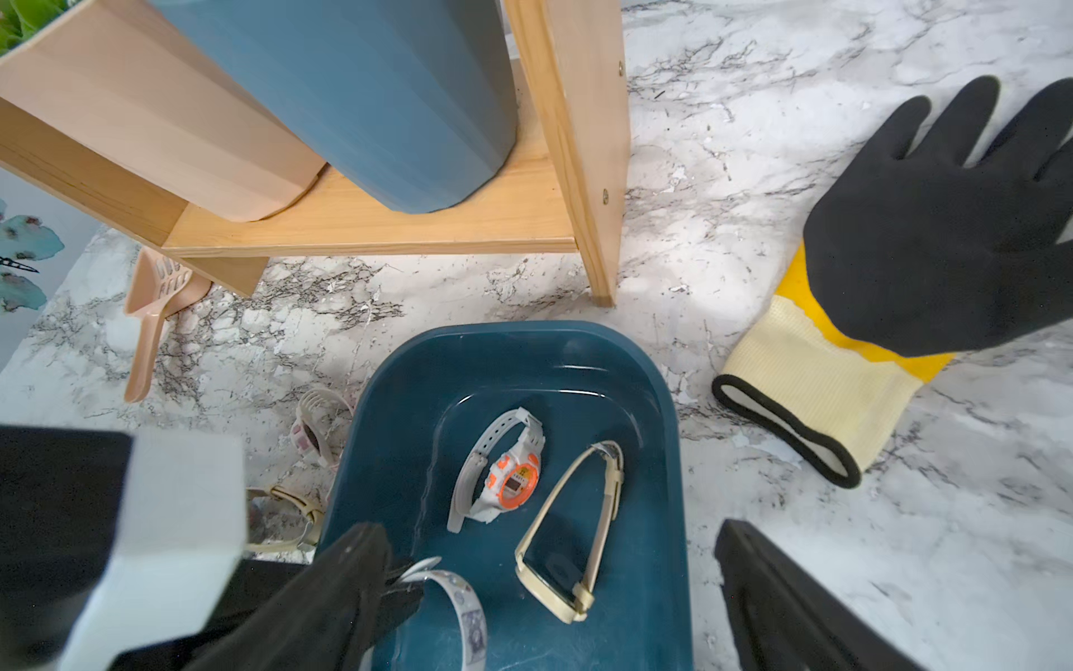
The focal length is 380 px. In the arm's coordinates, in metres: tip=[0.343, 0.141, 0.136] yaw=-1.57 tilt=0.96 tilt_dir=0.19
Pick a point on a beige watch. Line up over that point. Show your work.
Beige watch: at (571, 611)
Where the gripper would land: (597, 543)
Offset right in the image: about -0.013 m
Offset up in the image: about -0.026 m
Image right, in the arm's axes = (cos(yaw), sin(yaw)) = (cos(-1.57), sin(-1.57)) = (0.001, -1.000)
Image up, in the arm's axes = (-sin(yaw), cos(yaw)) = (1.000, 0.001)
Move = offset right * image right + offset up * image up = -0.013 * (0.001, -1.000) + (-0.026) * (1.000, 0.001) = (-0.026, 0.013) m
Target = tip + move = (0.343, 0.141) + (-0.026, 0.013) = (0.317, 0.154) m
Length of the move = sqrt((-0.026)^2 + 0.013^2) = 0.029 m
Lined up already (within 0.02 m)? 0.029 >= 0.02, so no
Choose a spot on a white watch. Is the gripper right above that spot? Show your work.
White watch: at (512, 478)
Where the gripper would land: (597, 543)
Offset right in the image: about -0.043 m
Offset up in the image: about 0.029 m
Image right, in the arm's axes = (cos(yaw), sin(yaw)) = (cos(-1.57), sin(-1.57)) = (0.001, -1.000)
Image up, in the arm's axes = (-sin(yaw), cos(yaw)) = (1.000, 0.001)
Move = offset right * image right + offset up * image up = -0.043 * (0.001, -1.000) + 0.029 * (1.000, 0.001) = (0.029, 0.043) m
Target = tip + move = (0.343, 0.141) + (0.029, 0.043) = (0.372, 0.184) m
Length of the move = sqrt(0.029^2 + 0.043^2) = 0.052 m
Lined up (within 0.02 m)? 0.052 >= 0.02, so no
